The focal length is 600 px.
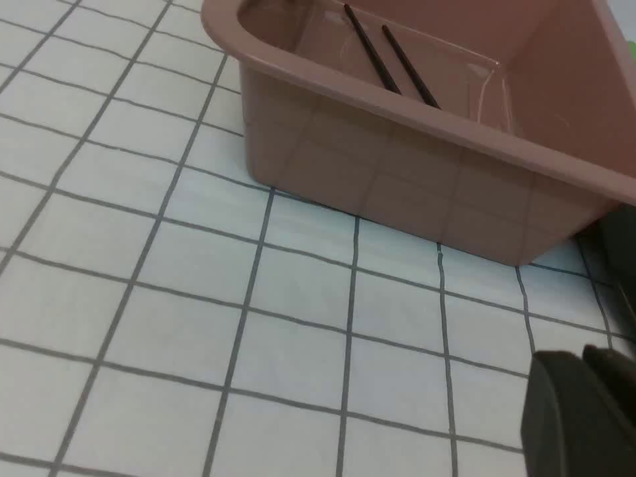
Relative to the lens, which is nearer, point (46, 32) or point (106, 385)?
point (106, 385)

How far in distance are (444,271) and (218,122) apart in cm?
15.3

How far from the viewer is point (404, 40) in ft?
1.614

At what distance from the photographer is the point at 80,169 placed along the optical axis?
0.968ft

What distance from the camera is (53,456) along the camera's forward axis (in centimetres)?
20.4

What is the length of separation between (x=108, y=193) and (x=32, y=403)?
109 mm

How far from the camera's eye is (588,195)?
0.886 feet

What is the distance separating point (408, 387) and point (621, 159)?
165 mm

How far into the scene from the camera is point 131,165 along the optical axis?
1.005 feet

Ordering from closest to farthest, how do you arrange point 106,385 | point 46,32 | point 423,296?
point 106,385, point 423,296, point 46,32

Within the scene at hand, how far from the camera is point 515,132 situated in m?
0.439

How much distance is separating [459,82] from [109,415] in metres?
0.366

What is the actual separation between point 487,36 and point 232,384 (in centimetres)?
38.5

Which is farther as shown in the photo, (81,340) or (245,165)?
(245,165)

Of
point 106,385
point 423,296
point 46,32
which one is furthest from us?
point 46,32

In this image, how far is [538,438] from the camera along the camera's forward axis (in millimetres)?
107

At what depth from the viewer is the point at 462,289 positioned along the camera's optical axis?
0.312 meters

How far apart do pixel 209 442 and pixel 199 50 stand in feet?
0.867

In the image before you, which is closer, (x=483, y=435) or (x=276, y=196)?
(x=483, y=435)

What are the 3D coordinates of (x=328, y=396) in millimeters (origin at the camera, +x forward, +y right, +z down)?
(247, 4, 65)

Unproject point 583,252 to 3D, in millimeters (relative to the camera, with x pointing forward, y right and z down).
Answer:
(363, 164, 8)

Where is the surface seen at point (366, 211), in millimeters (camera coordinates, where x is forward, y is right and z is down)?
(316, 26, -15)

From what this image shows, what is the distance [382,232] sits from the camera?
1.062ft
